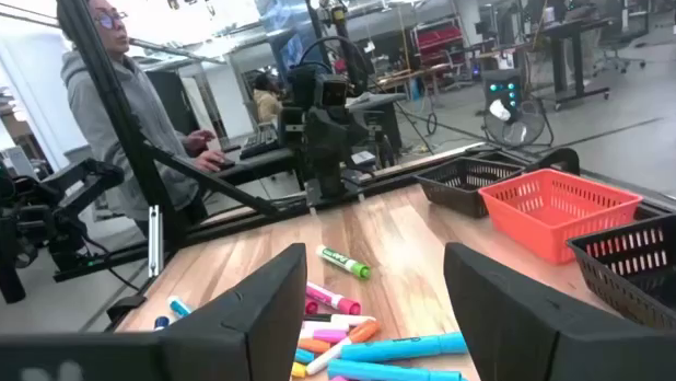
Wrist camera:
(1) Which is farther out, pixel <330, 223> or pixel <258, 359>?
1) pixel <330, 223> 2) pixel <258, 359>
Solution: 1) pixel <330, 223>
(2) What distance separates pixel <584, 235> from pixel <469, 111>?
1) 13.6 feet 2) 23.0 feet 3) 65.9 feet 4) 38.9 feet
Solution: 1) 13.6 feet
(3) What depth does the camera see pixel <469, 111> at?
1) 13.6 feet 2) 8.1 feet 3) 23.1 feet
Solution: 1) 13.6 feet
(4) Estimate how far from the lens pixel <595, 67> is.
1) 12.5 feet 2) 23.4 feet
Solution: 1) 12.5 feet
